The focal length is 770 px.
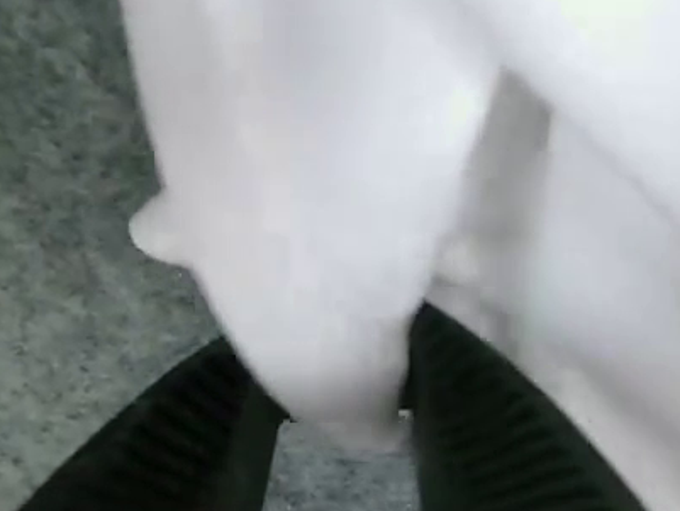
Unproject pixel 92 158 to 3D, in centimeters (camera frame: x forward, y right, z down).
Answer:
(12.4, -3.9, -1.5)

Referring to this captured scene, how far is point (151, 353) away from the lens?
0.150 metres

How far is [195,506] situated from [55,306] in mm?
69

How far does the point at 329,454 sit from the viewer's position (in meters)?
0.162

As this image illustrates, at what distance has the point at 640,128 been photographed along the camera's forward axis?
104mm

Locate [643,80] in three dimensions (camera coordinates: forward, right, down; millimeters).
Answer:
(101, 40, -23)

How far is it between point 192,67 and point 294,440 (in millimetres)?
84

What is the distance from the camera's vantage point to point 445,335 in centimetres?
12.1

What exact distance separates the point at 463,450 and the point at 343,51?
0.055 m

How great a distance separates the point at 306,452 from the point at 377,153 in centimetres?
7.6

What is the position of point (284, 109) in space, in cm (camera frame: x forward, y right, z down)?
(11.1, -0.8, -2.1)

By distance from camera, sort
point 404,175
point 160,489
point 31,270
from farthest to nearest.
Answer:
point 31,270
point 404,175
point 160,489

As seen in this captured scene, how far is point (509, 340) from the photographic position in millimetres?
135

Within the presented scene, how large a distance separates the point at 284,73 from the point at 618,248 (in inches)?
2.35

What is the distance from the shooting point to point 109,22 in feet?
0.355

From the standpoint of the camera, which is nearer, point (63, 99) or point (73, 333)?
point (63, 99)

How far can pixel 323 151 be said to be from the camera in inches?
4.48

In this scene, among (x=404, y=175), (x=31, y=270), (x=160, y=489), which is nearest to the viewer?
(x=160, y=489)

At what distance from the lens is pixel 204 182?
11.7 centimetres

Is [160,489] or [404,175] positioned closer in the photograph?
[160,489]

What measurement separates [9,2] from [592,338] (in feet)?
0.350

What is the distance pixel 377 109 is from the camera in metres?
0.109
